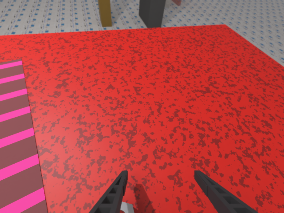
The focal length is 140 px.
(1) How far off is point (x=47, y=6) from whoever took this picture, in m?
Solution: 1.929 m.
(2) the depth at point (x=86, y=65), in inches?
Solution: 10.5 in.
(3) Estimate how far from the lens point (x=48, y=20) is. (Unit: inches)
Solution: 66.8 in.
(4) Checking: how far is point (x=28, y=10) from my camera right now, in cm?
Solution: 181.4 cm.
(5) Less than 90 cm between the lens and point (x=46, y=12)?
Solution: No.
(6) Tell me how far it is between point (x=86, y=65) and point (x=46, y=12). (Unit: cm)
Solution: 220.3 cm.
